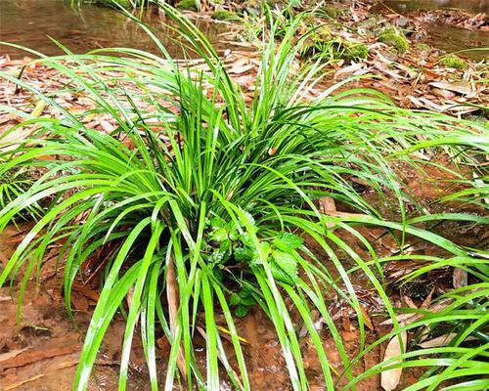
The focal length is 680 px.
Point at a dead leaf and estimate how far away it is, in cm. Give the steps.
Position in the image: (174, 310)
Opposite edges: (169, 258), (184, 378)
Span in pixels = sqrt((184 - 169)**2 + (378 - 258)**2) = 121 px
Real span ~ 13.0 cm
Depth = focal length * real span / span in pixels = 680 * 13.0 / 121 = 73.1 cm
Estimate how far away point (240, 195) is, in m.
0.793
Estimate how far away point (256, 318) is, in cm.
75.7
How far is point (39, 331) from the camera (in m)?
0.734
